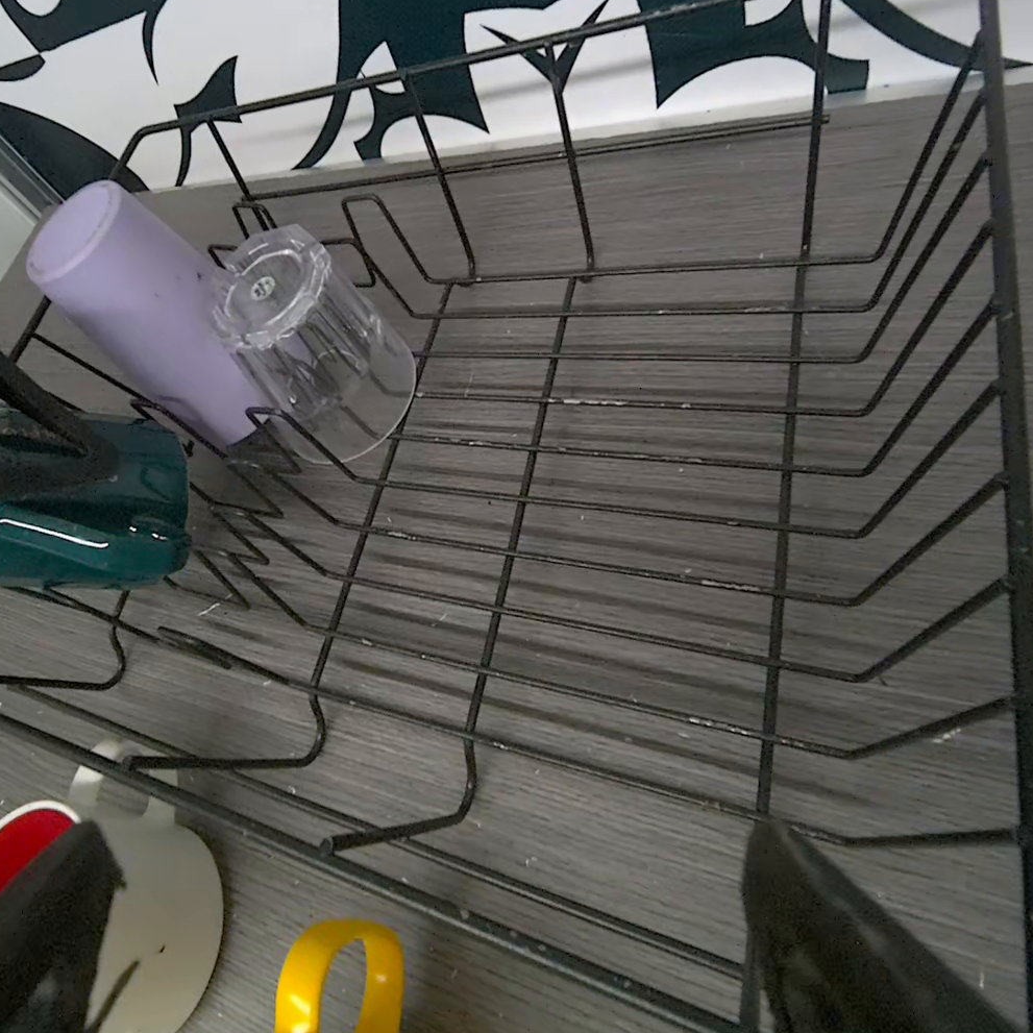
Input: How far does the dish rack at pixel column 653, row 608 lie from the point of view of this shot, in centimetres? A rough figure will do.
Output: Maybe 30 cm.
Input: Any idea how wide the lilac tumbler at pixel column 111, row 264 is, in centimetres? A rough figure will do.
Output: Probably around 7 cm.
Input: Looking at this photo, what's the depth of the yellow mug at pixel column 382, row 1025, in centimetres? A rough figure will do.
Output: Roughly 24 cm from the viewpoint.
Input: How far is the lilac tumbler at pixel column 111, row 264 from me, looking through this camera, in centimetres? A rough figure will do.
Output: Depth: 33 cm.
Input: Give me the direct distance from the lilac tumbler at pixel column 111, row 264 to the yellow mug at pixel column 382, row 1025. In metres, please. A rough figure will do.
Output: Best guess: 0.31 m.
